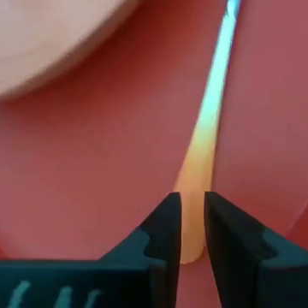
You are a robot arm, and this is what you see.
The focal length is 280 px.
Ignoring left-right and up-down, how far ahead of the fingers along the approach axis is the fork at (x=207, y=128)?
3.0cm.
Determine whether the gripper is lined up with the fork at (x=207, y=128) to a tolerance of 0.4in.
No.
